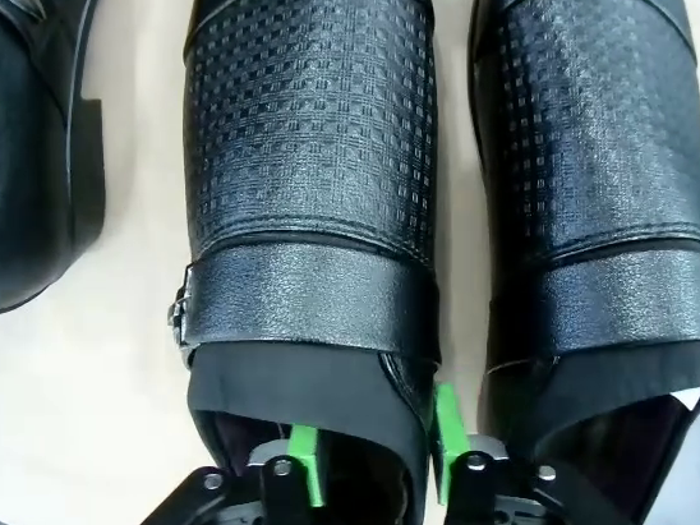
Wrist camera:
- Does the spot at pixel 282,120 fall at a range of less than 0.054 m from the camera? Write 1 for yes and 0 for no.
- 0
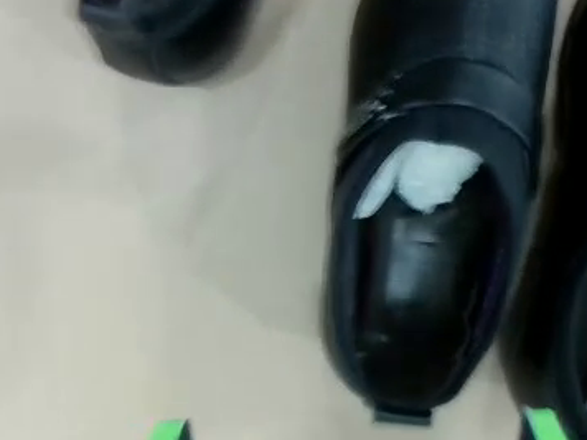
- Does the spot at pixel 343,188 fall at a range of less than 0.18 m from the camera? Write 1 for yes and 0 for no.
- 0
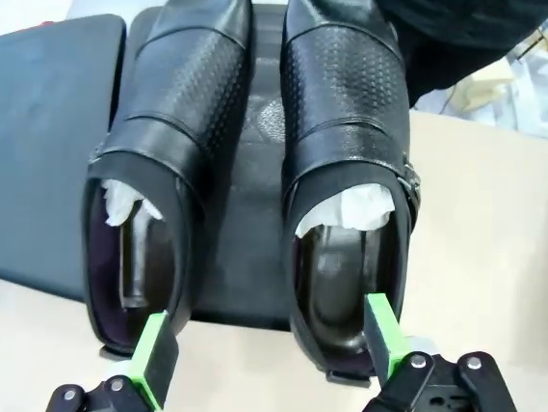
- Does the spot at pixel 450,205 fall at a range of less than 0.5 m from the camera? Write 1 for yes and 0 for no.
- 1
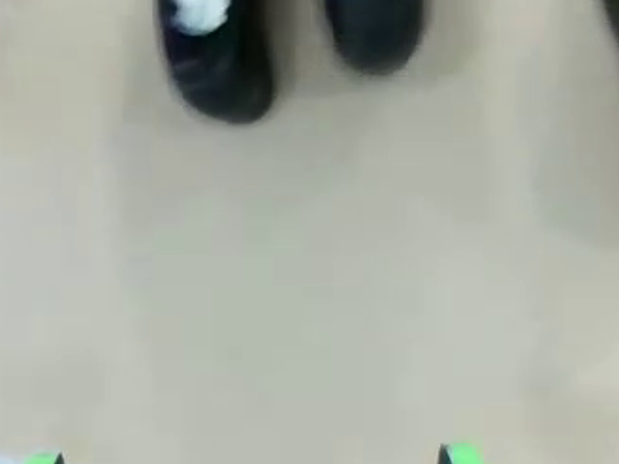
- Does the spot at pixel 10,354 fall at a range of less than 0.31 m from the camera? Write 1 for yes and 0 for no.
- 0
